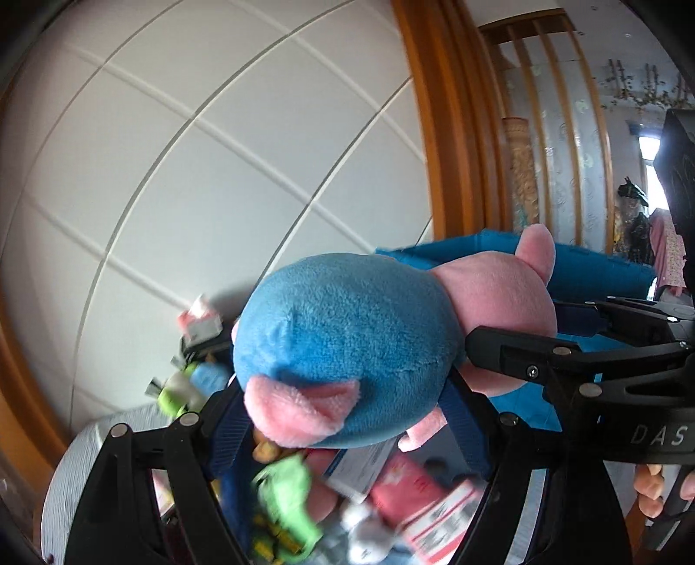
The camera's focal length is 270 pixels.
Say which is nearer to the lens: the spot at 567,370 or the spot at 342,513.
The spot at 567,370 is closer.
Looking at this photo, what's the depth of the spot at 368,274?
The camera is 9.9 cm from the spot at 368,274.
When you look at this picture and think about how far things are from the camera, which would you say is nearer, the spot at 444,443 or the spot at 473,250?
The spot at 444,443 is nearer.
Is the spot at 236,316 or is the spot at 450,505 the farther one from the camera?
That's the spot at 236,316.
